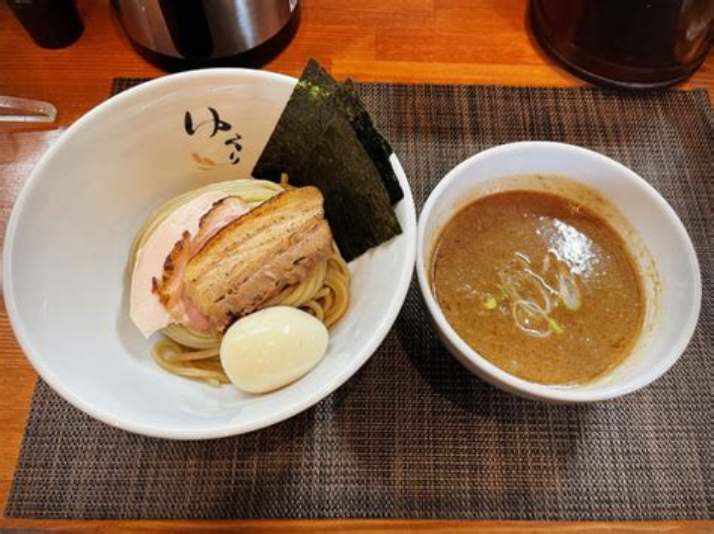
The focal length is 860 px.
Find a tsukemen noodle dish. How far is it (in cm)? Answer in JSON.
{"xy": [268, 247], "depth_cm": 41.5}
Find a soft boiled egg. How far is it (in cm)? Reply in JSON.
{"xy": [271, 348], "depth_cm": 39.9}
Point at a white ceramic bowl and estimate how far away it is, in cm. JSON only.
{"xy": [643, 244], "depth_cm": 45.7}
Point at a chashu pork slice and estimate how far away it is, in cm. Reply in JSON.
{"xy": [259, 256], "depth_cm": 41.3}
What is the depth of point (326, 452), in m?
0.44
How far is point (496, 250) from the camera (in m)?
0.46
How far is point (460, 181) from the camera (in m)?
0.45
